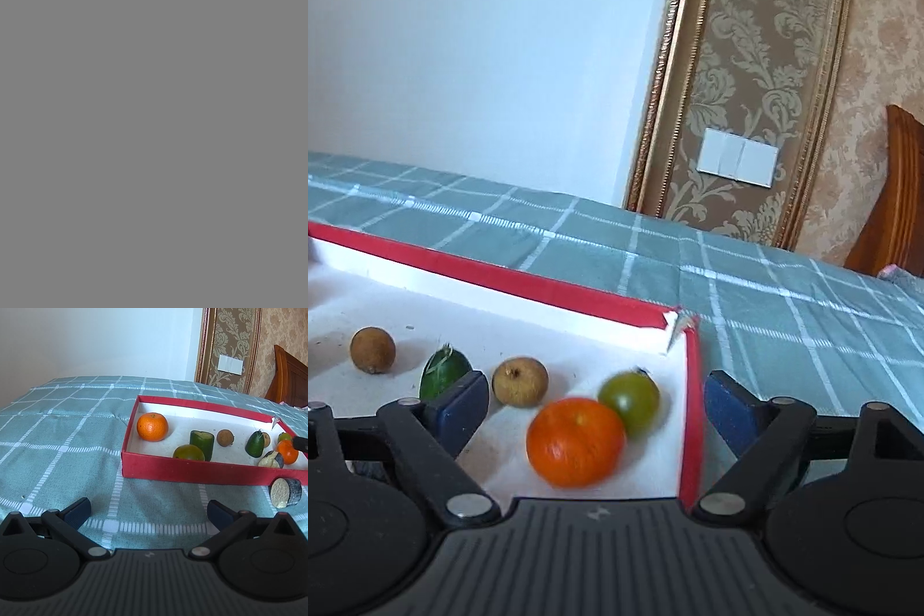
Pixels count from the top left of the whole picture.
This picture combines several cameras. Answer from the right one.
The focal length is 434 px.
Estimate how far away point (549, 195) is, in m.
0.604
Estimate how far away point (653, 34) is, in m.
0.728
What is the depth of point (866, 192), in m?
0.952
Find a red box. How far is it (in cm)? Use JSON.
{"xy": [498, 276], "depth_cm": 29.6}
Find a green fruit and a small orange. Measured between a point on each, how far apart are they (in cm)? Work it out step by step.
Green fruit: pixel (630, 403), depth ≈ 20.7 cm
Small orange: pixel (576, 442), depth ≈ 17.1 cm
Gap across the image ≈ 2.6 cm
Depth gap = 20.7 − 17.1 = 3.6 cm
Straight-line distance = √(gap across the image² + depth gap²) = √(2.6² + 3.6²) = 4.4 cm
